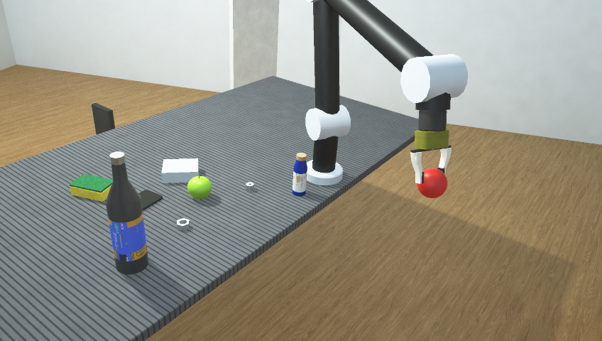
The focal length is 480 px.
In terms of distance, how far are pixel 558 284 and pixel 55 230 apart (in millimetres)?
2258

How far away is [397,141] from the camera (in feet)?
6.232

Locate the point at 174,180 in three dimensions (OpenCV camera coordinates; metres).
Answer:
(-0.399, 0.030, 1.515)

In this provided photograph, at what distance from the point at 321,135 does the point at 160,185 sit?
1.743 feet

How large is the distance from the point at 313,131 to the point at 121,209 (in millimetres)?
658

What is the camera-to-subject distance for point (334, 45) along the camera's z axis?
55.75 inches

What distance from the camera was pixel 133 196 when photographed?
106.5 centimetres

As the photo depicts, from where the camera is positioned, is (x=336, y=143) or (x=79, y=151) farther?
(x=79, y=151)

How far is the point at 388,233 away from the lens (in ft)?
8.744

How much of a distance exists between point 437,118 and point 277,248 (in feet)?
5.154

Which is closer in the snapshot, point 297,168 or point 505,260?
point 297,168

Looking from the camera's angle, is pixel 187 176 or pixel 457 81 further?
pixel 187 176

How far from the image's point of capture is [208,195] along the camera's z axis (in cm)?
143.7

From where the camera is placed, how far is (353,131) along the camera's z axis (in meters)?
1.959

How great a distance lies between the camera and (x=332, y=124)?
1.473 meters

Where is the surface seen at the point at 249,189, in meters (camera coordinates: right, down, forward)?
(-0.161, 0.059, 1.499)

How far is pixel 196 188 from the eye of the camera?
1407 mm
